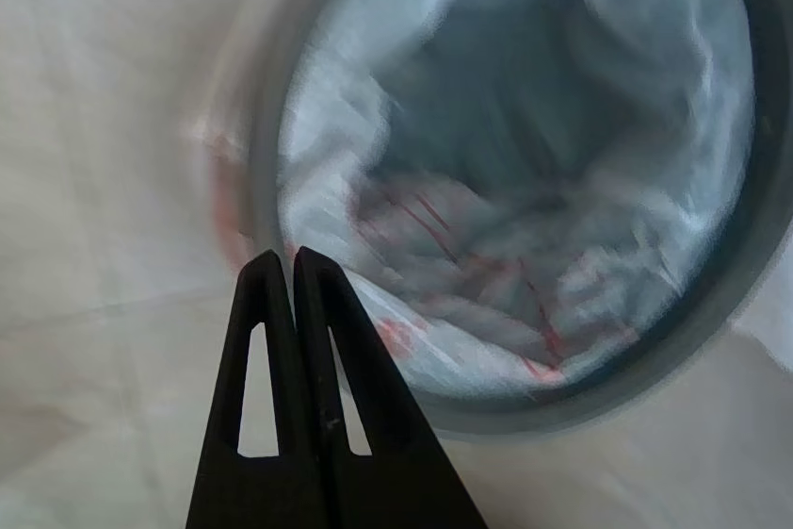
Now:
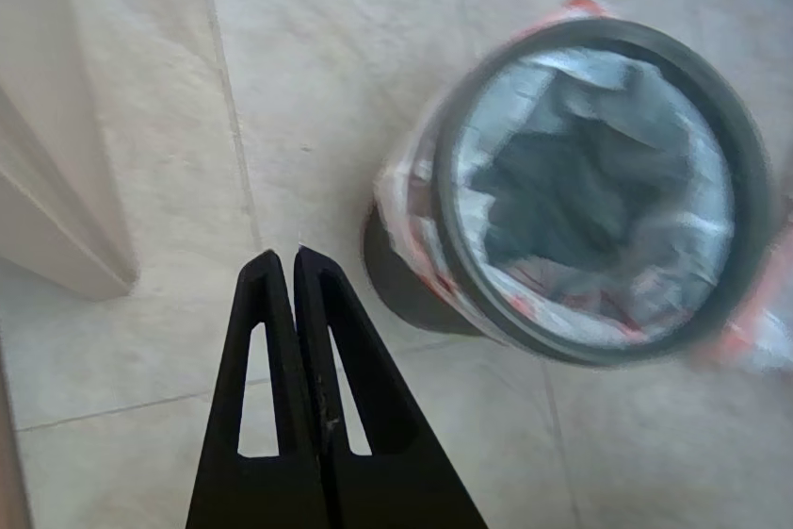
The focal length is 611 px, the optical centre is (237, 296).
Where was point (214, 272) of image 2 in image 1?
[9, 177]
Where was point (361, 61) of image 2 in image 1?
out of view
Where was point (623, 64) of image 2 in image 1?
out of view
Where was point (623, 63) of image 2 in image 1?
out of view
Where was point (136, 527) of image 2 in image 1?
out of view
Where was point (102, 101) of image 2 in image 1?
out of view
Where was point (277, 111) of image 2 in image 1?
out of view
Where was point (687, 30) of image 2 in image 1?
out of view
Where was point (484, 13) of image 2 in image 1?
out of view
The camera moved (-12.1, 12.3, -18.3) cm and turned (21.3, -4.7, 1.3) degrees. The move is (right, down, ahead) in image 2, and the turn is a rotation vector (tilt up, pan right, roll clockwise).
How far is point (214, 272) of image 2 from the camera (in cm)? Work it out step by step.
Match in image 1: (9, 177)
Lens distortion: small
With the camera's turn undone = (9, 177) rotated by (-21.3, 4.7, -1.3) degrees = (65, 412)
Parallax in x = 65 − 214 = -149 px
Pixels from centre = 65 − 237 = -172 px
Depth = (focal length × move right − pixels from centre × move ahead) / parallax = (611 × (-12.1) − (-172) × (-18.3)) / (-149) = (-7393.1 − 3147.6) / (-149) = -10540.7 / (-149) = 70.7 cm
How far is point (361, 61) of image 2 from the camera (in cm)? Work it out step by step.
Match in image 1: out of view, so can't triangulate
Depth by eye ≈ 74.5 cm
